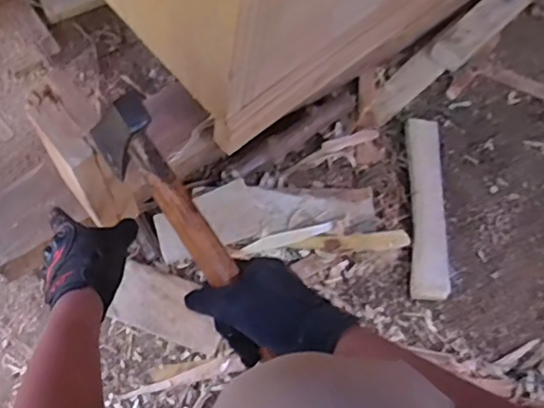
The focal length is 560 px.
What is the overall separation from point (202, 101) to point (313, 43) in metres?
0.158

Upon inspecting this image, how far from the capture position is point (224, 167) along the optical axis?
36.43 inches

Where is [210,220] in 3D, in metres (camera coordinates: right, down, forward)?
(-0.096, 0.027, 0.852)

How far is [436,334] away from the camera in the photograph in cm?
83.6

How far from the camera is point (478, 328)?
2.792ft

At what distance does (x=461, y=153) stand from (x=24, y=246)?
2.240ft

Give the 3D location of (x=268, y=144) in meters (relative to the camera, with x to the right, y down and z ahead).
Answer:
(-0.013, -0.085, 0.906)

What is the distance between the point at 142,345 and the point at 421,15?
2.162 feet

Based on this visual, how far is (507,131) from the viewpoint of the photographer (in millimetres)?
998

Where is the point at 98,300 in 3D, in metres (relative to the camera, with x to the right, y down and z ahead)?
(-0.166, 0.090, 0.509)

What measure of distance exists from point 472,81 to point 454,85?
3.3 centimetres

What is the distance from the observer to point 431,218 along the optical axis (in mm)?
901

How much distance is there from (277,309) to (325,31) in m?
0.441

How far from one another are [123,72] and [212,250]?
569mm

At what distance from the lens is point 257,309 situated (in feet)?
1.638

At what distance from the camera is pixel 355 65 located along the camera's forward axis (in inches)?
37.31

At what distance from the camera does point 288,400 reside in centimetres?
32.2

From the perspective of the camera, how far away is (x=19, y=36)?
95.6 centimetres
